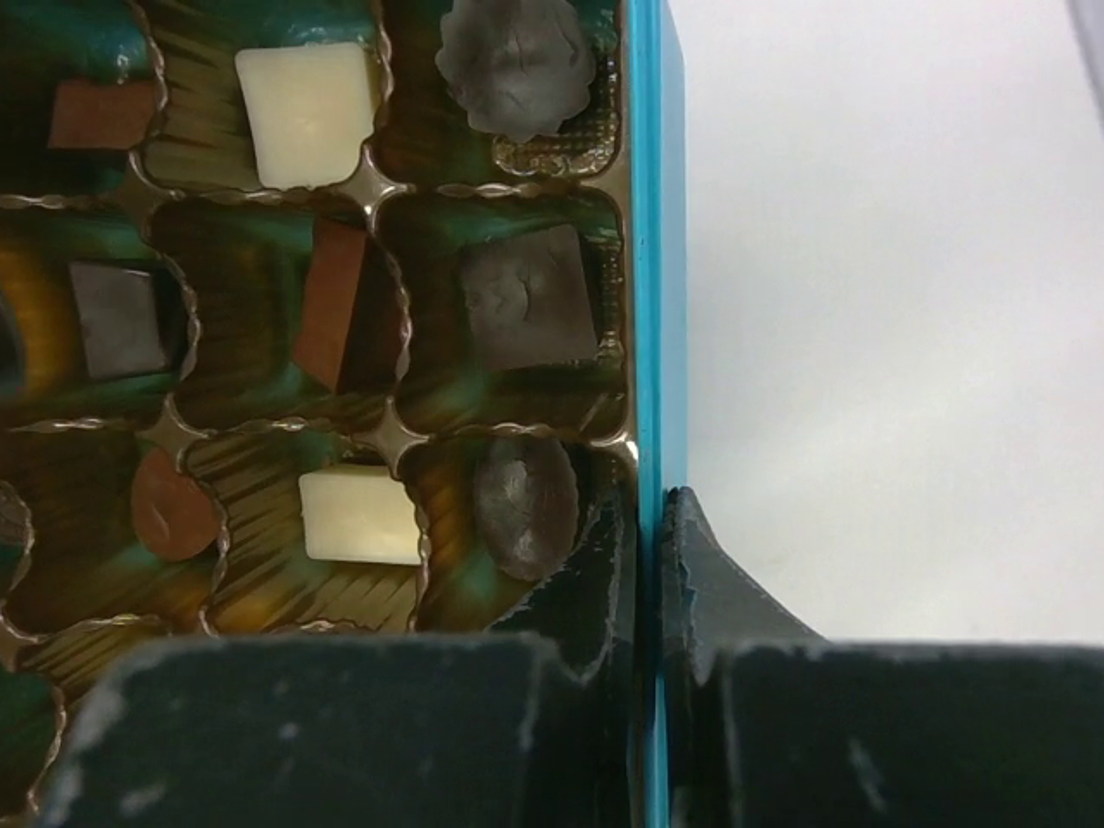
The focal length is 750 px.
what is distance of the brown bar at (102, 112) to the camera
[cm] 15.4 cm
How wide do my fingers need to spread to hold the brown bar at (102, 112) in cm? 1.3 cm
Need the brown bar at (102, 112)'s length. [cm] 2.1 cm
